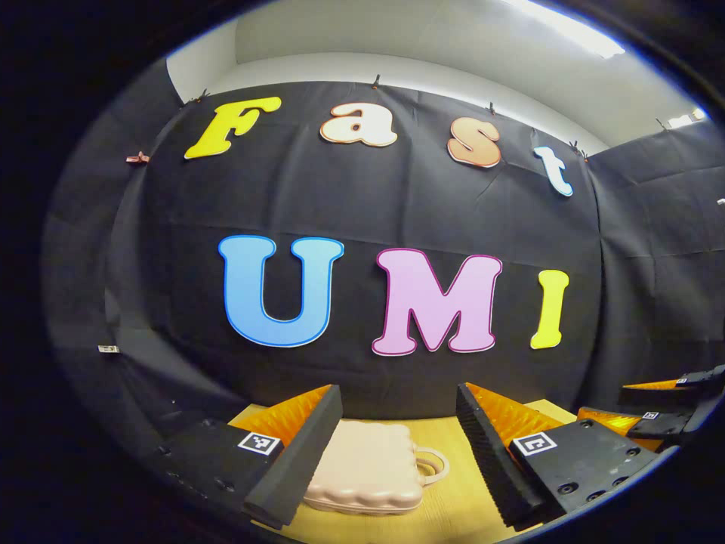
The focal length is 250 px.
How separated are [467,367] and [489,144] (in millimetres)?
866

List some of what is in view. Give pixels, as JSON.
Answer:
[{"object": "pink suitcase", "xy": [369, 467]}]

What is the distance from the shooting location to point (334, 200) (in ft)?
2.031

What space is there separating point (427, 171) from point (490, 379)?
0.749m

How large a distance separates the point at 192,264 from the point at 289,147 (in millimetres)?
473

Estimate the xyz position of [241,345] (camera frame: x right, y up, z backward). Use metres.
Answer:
(-0.346, -0.226, -0.589)

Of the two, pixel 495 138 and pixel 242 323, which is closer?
pixel 242 323

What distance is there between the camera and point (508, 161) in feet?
2.187

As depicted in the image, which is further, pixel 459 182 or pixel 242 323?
pixel 459 182

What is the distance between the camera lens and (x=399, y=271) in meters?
0.595

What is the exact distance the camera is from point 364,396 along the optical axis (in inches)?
24.00

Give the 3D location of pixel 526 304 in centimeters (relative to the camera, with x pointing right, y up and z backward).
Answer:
(48.8, -11.2, -59.7)

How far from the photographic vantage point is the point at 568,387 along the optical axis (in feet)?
1.938

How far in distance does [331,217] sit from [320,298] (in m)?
0.233

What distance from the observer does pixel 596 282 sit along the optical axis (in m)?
0.604

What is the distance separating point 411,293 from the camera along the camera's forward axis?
1.932 ft

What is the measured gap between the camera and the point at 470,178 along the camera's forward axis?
0.652m
